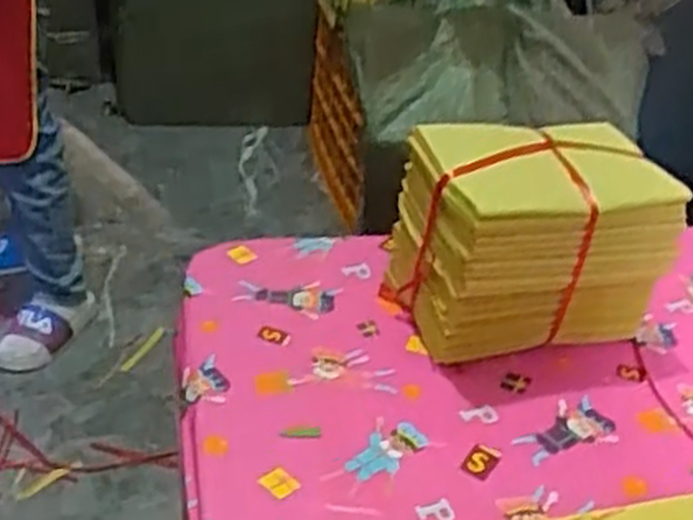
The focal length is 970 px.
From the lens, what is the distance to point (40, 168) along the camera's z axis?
1671 mm

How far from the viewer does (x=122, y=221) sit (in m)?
2.19

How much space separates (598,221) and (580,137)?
0.08 m

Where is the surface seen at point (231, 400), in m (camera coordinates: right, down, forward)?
(-0.076, 0.093, 0.641)

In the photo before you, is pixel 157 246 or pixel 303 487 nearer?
pixel 303 487

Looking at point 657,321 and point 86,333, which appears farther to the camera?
point 86,333

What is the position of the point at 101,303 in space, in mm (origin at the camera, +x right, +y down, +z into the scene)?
(-471, 84, 1860)

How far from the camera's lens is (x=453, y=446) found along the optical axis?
2.007 feet

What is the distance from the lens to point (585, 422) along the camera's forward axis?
25.31 inches

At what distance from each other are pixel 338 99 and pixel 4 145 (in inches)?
29.62

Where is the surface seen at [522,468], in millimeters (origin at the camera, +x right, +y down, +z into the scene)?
(109, 129, 602)

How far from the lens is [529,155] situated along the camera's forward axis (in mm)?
671

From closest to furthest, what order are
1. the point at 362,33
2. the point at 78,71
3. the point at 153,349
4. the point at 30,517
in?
1. the point at 362,33
2. the point at 30,517
3. the point at 153,349
4. the point at 78,71

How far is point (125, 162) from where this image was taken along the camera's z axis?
2.31 m

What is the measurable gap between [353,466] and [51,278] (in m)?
1.38

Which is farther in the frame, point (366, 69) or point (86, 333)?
point (86, 333)

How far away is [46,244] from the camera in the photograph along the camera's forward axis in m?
1.80

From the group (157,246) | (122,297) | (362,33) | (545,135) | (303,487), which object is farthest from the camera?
(157,246)

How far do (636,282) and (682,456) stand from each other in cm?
12.4

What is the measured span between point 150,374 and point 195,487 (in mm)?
1215

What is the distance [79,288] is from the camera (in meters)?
1.85

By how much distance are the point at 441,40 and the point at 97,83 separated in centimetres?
201.5

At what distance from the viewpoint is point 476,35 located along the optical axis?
91.8 cm
